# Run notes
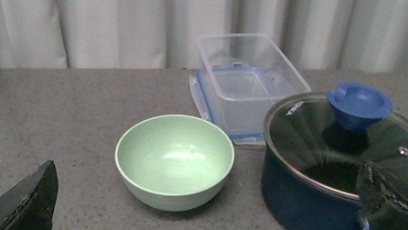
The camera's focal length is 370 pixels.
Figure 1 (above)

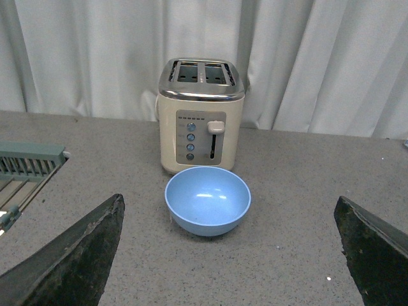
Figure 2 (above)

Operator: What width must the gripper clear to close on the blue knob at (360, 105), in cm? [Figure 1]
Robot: 4.6
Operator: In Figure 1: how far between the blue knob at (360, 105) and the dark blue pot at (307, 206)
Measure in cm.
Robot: 10.4
